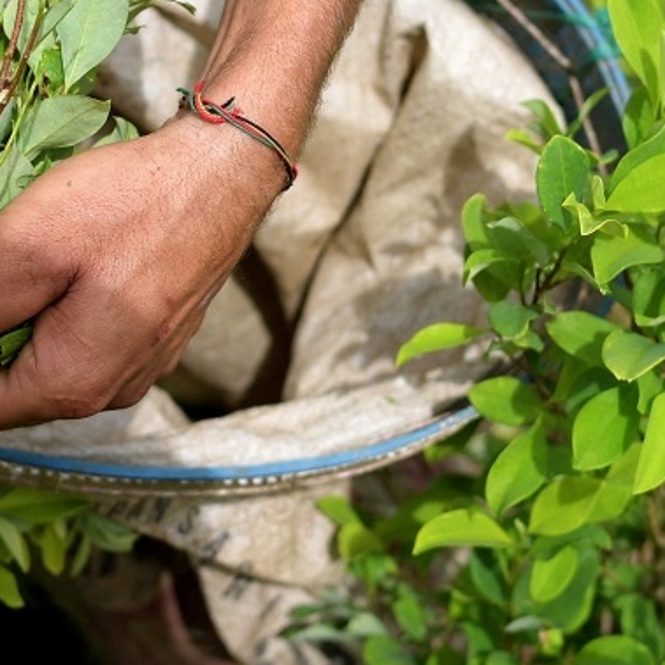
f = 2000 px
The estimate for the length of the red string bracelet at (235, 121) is 5.8 centimeters.
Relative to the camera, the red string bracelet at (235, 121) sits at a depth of 83.7 centimeters.
